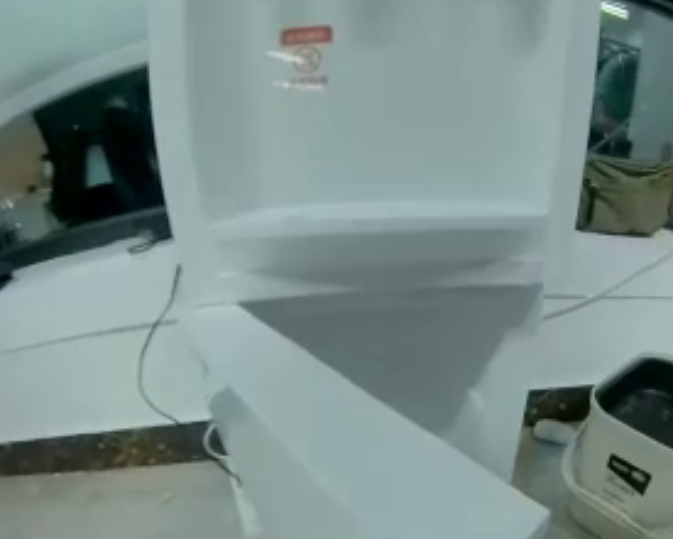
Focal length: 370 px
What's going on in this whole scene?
A white upright unit with a red and white sticker fills the middle of the view, and its lower panel is swung open. A thin dark cable hangs to its left, while a pale bucket-like container sits to its right. Behind it are a white surface, dark glassy areas and an olive-green bag.

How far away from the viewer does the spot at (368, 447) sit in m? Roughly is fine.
0.13 m.

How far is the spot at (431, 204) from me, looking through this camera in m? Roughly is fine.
0.28 m.

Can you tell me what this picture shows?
It shows a tall white appliance with its lower door hanging open, standing in front of a white surface with dark windows or mirrors behind it.

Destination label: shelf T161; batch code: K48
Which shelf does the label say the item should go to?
Shelf T161

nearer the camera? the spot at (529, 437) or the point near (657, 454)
The point near (657, 454).

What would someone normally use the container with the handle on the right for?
It is normally used for holding or carrying things such as water or waste.

